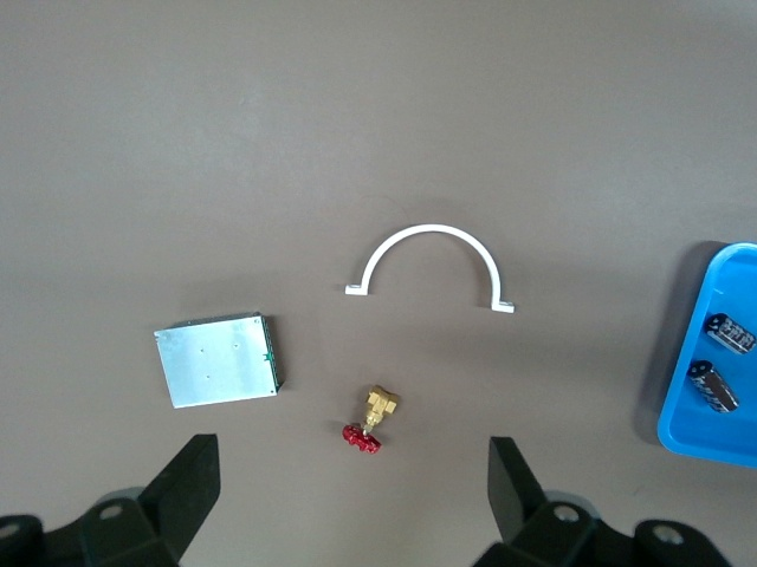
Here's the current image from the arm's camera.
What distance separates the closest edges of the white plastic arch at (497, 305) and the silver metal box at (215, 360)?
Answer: approximately 10.0 centimeters
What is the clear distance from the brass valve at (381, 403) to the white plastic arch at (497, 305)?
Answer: approximately 11.7 centimeters
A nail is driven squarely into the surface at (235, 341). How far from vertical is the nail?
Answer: approximately 0 deg
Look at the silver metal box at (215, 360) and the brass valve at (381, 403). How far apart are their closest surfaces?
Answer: approximately 10.8 centimeters
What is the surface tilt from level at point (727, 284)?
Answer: approximately 1 deg
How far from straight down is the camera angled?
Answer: approximately 10 deg
